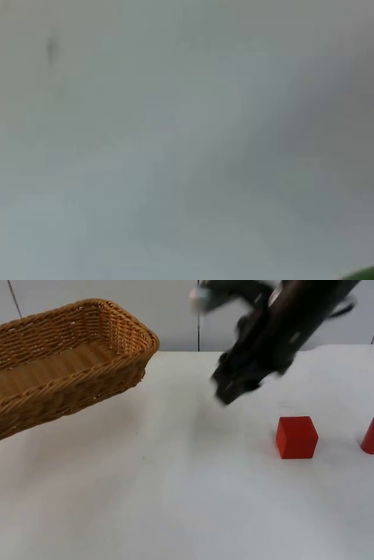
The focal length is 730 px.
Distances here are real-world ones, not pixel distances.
<question>How much is the distance from point [117, 262] to point [206, 126]? Reply in plain English.</question>
<answer>Measured point to point, point [117, 262] and point [206, 126] are 6.2 centimetres apart.</answer>
<question>Find the depth of point [186, 140]. Reply in plain English.</question>
<answer>The distance between the lens and point [186, 140] is 27.7 centimetres.</answer>
<question>From where this photo was taken, how far away is point [17, 7]? Reply in plain English.</question>
<answer>From where the picture was taken, point [17, 7] is about 28.1 centimetres away.</answer>
